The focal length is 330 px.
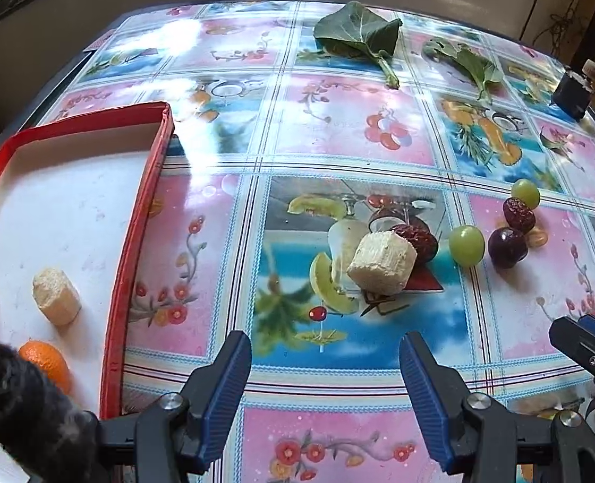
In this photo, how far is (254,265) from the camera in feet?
0.619

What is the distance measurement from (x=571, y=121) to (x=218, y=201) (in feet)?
1.529

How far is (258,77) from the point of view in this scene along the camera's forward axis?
302mm

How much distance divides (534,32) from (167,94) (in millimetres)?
1489

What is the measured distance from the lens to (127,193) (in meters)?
0.214

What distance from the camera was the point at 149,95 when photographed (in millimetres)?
292

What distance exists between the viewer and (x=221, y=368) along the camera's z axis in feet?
0.302

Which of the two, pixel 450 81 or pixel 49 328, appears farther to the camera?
pixel 450 81

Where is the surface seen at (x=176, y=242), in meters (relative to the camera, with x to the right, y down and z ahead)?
(-0.076, 0.000, 0.196)

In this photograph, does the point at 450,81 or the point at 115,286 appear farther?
the point at 450,81

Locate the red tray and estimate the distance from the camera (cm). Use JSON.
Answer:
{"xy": [137, 233], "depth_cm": 17.7}

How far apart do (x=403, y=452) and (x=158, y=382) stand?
131 millimetres

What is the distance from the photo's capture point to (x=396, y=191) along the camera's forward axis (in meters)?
0.221

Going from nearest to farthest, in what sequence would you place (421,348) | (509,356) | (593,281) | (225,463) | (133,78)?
1. (421,348)
2. (225,463)
3. (509,356)
4. (593,281)
5. (133,78)

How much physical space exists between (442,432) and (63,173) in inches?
12.18

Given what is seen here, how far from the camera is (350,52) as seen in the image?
0.342 m

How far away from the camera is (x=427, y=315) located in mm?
173

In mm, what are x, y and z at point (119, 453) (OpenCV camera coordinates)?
(-48, 54, 62)
